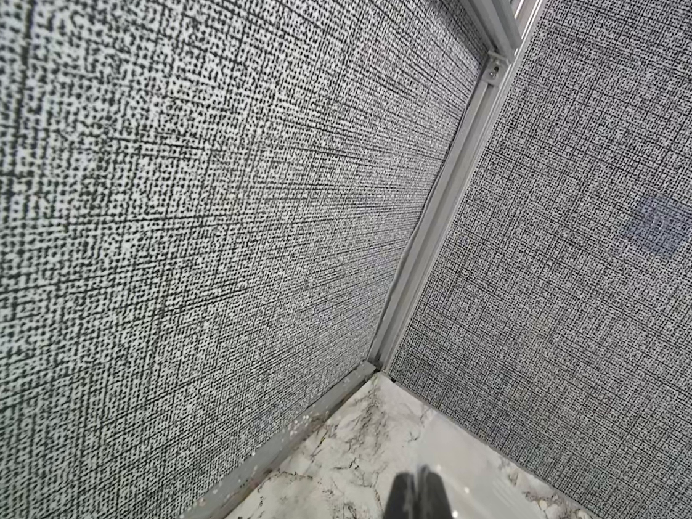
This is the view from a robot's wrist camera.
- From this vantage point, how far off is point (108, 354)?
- Around 0.266 m
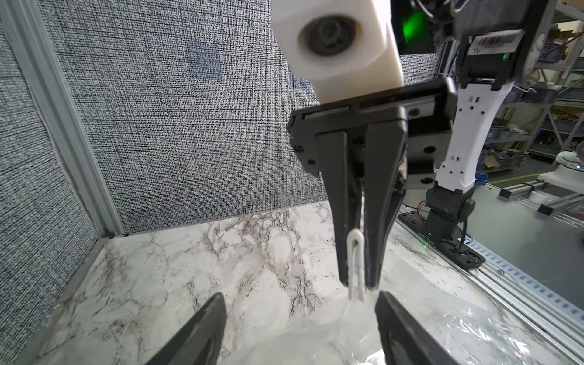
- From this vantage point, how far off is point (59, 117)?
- Around 0.380 m
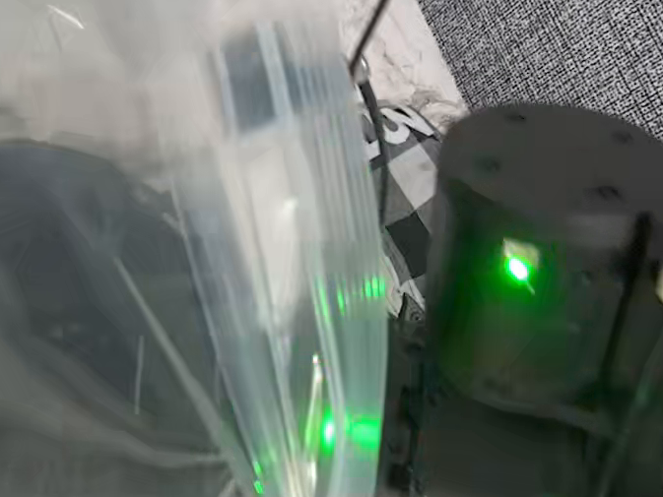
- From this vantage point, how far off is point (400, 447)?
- Around 0.182 m
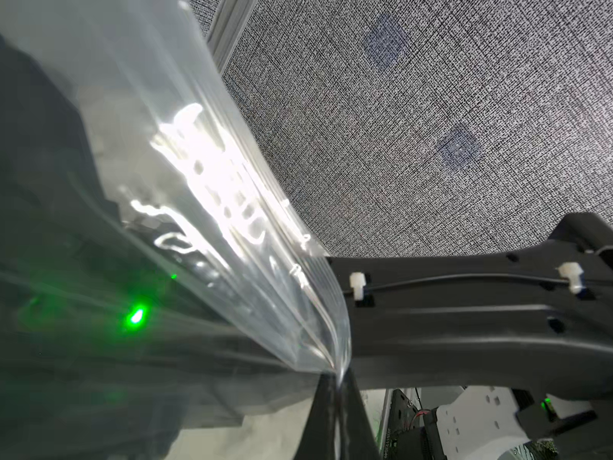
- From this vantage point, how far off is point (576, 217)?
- Around 0.112 m
